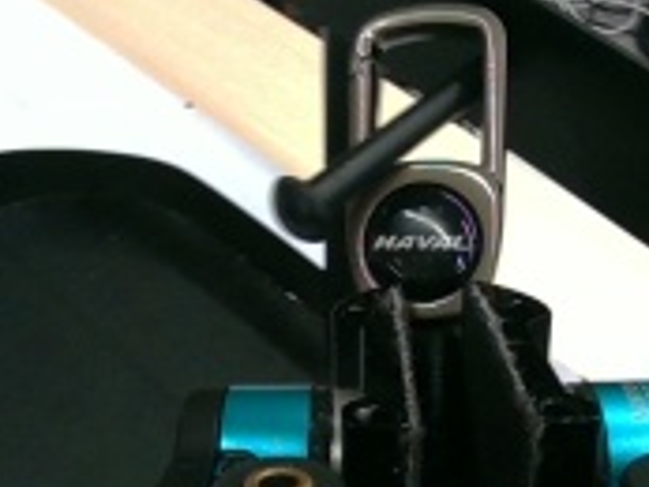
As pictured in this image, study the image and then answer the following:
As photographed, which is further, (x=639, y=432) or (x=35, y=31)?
(x=35, y=31)

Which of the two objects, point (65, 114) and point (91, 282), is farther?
point (65, 114)

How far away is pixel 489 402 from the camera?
9.2 centimetres

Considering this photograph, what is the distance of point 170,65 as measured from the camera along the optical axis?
383 millimetres

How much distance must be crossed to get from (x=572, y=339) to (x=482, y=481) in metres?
0.232

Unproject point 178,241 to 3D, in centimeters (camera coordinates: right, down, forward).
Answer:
(-5.4, 0.0, 30.7)

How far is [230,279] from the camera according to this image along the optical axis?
0.982 feet

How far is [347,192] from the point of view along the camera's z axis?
80 mm

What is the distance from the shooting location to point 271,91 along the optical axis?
375 mm

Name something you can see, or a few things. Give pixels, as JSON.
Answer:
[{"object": "keyring", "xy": [418, 234]}]

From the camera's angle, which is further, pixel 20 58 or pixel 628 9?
pixel 628 9

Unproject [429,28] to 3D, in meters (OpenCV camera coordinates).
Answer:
(0.015, -0.031, 0.120)

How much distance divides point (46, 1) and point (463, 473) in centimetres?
36.9

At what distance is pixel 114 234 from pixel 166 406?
74mm

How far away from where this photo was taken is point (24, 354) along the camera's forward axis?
283 mm

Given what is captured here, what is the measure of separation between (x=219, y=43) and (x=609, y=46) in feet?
1.008

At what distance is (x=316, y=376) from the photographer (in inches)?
11.04

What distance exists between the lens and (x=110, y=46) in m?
0.391
